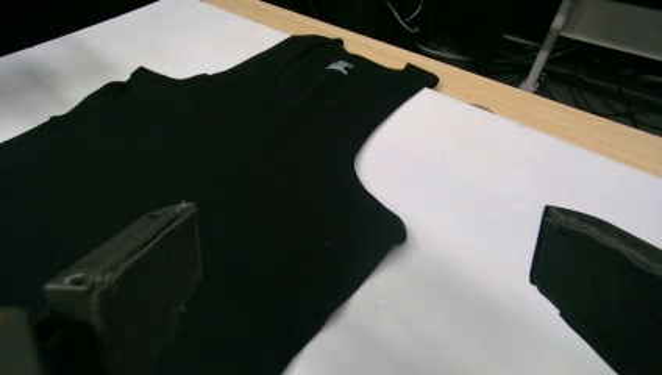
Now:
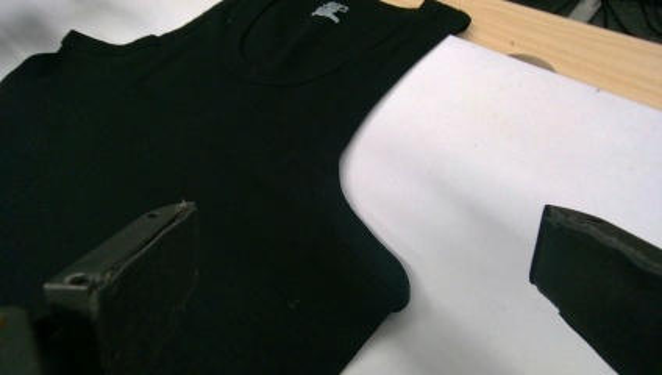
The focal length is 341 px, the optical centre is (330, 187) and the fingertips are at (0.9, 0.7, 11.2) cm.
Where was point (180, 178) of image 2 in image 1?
[234, 169]
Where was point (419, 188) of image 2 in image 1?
[408, 177]
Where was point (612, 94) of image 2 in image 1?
[530, 128]
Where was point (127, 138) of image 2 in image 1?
[191, 142]
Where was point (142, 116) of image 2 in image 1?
[202, 127]
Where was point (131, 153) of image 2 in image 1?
[195, 152]
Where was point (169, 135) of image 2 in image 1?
[224, 141]
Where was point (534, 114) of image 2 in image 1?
[482, 137]
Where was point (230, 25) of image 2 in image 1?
[266, 71]
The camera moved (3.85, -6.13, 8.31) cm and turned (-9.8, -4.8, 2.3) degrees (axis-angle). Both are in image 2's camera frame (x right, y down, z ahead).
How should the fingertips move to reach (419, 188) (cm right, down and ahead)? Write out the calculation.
Match in image 1: (408, 177)
Lens distortion: small
Without the rotation = (408, 177) rotated by (9.8, 4.8, -2.3) degrees = (439, 113)
Parallax in y = 113 - 188 = -75 px
Pixels from centre = 113 - 187 = -74 px
Depth = (focal length × move down - pixels from centre × move ahead) / parallax = (341 × (-6.13) - (-74) × 8.31) / (-75) = (-2090.33 - (-614.94)) / (-75) = -1475.39 / (-75) = 19.7 cm
Right of the camera = (x - centre x) × depth / focal length = (419 - 330) × 19.7 / 341 = 5.1 cm
Down from the camera = (y - centre y) × depth / focal length = (188 - 187) × 19.7 / 341 = 0.1 cm
Offset = (right, down, depth) - fingertips = (5.1, 0.1, 19.7) - (0.9, 0.7, 11.2) = (4.2, -0.6, 8.5) cm
Would the fingertips close on that exact spot? no
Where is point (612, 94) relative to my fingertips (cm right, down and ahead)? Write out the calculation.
Match in image 1: (530, 128)
Lens distortion: small
Without the rotation = (530, 128) rotated by (9.8, 4.8, -2.3) degrees = (578, 50)
Parallax in y = 50 - 94 = -44 px
Pixels from centre = 50 - 187 = -137 px
Depth = (focal length × move down - pixels from centre × move ahead) / parallax = (341 × (-6.13) - (-137) × 8.31) / (-44) = (-2090.33 - (-1138.47)) / (-44) = -951.86 / (-44) = 21.6 cm
Right of the camera ≈ 18.1 cm
Down from the camera ≈ -6.0 cm
Offset = (right, down, depth) - fingertips = (18.1, -6.0, 21.6) - (0.9, 0.7, 11.2) = (17.2, -6.7, 10.4) cm
Would the fingertips close on that exact spot? no
